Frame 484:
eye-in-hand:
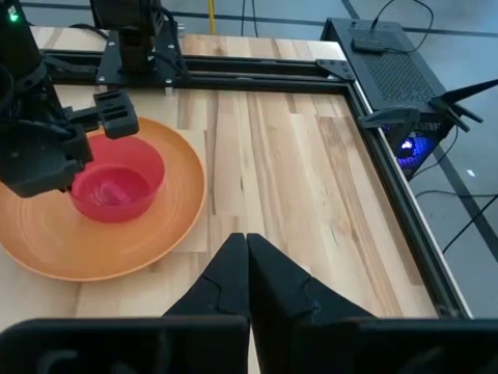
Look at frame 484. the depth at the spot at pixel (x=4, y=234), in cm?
about 33.4 cm

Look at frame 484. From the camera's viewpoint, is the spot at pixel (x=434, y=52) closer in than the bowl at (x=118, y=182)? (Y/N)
N

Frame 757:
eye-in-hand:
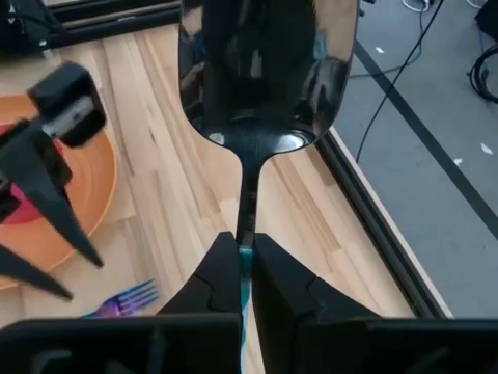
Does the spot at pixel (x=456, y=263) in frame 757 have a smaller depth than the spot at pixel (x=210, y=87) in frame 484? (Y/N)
N

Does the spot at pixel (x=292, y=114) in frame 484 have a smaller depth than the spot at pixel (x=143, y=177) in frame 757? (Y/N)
N

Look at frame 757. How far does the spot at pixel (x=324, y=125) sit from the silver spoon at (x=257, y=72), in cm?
about 2.5 cm

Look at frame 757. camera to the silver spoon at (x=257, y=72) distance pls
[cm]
about 9.3 cm

